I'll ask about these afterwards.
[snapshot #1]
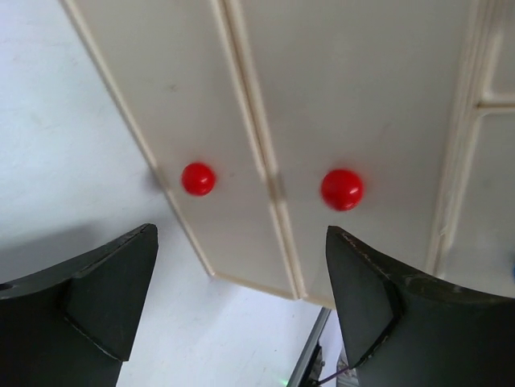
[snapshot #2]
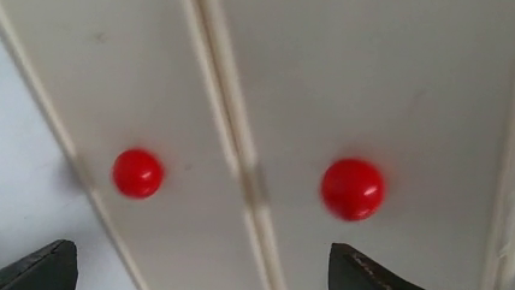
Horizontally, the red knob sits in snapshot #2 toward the right.
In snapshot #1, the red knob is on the right.
